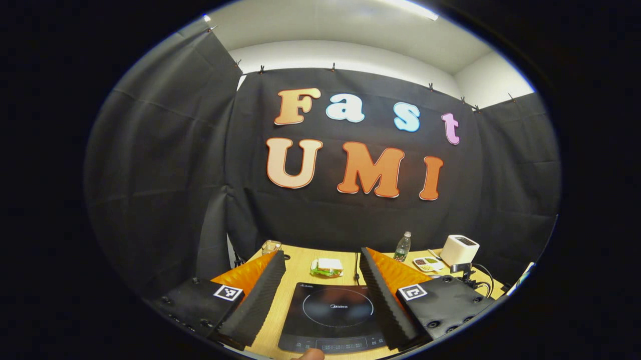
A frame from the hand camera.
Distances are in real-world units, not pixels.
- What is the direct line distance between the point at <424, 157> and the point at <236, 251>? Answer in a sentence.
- It comes to 56.4 inches.
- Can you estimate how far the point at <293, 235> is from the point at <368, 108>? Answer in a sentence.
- They're about 39.5 inches apart.
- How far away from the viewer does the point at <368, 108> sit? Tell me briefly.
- Around 33.6 inches.
